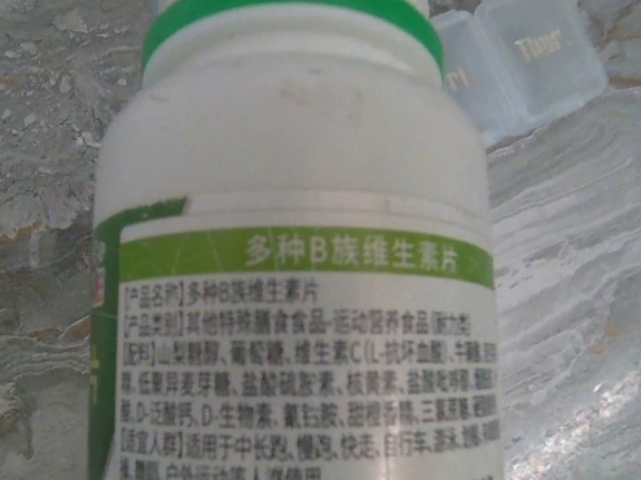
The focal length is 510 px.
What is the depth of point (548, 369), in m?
0.163
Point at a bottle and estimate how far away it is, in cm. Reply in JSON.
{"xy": [295, 447], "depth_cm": 4.2}
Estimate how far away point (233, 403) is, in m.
0.043
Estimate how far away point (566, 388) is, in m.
0.163
